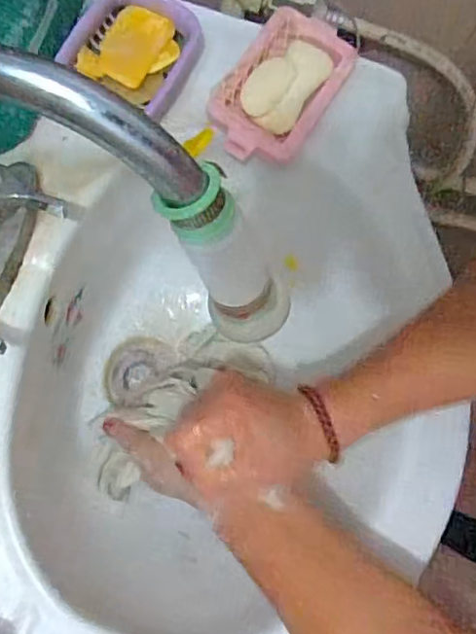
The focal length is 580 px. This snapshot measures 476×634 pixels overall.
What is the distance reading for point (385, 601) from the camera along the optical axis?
318 millimetres

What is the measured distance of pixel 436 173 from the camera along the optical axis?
0.907 meters

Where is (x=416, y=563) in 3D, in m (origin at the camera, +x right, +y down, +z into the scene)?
(0.114, 0.161, 0.400)

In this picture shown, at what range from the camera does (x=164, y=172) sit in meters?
0.208

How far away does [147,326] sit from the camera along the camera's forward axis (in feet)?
1.807

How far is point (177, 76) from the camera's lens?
45.5cm

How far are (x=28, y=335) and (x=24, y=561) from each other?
145 mm

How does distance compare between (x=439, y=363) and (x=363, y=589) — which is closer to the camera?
(x=363, y=589)

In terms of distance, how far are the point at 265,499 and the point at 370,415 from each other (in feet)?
0.270

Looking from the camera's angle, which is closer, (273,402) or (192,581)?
(273,402)

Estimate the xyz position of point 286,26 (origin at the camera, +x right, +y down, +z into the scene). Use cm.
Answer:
(4.0, -25.0, 49.7)

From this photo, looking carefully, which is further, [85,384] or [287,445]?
[85,384]

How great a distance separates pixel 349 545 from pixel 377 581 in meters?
0.029

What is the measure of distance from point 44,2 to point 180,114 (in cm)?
16.3

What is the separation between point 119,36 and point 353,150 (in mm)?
220

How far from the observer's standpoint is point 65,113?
0.617 feet

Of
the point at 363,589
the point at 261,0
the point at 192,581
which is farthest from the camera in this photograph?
the point at 261,0

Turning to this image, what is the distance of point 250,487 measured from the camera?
1.139 feet

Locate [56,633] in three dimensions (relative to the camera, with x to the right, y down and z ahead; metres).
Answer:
(-0.110, 0.192, 0.344)

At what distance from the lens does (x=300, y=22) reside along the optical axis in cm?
49.8

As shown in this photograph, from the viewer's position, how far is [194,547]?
1.487ft

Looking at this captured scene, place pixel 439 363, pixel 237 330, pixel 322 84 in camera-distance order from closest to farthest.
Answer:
pixel 237 330 < pixel 439 363 < pixel 322 84

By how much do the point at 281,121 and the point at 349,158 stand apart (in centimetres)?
7.2
